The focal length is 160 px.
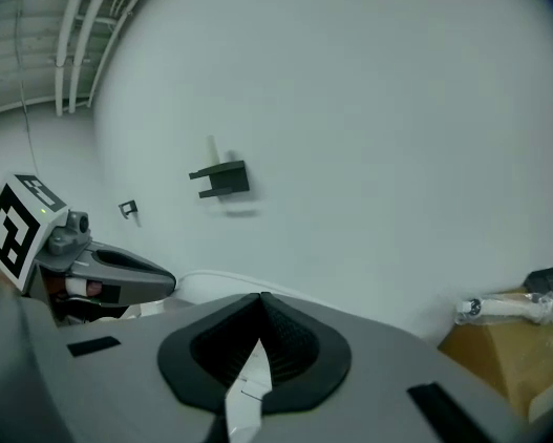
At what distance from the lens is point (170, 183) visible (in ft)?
2.157

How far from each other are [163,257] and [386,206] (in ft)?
4.427

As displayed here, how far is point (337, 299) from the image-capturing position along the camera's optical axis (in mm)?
506

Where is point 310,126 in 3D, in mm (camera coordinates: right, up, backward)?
(86, 233, -355)

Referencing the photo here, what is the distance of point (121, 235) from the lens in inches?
60.53

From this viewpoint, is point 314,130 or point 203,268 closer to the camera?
point 314,130

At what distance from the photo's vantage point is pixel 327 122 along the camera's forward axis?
1.100 ft

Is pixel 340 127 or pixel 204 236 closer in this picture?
pixel 340 127

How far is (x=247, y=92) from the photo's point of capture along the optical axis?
0.373 meters

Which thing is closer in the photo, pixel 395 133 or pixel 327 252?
pixel 395 133

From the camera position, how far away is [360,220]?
1.285 ft

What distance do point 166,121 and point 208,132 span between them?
0.288 m

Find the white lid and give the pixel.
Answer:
[222,283]

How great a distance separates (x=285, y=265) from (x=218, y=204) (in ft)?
1.092

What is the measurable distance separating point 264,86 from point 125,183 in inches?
52.27

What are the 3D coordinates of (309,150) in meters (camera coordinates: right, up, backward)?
(0.084, 0.178, -0.379)

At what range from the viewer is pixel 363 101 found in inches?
11.25

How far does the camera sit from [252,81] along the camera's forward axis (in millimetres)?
354
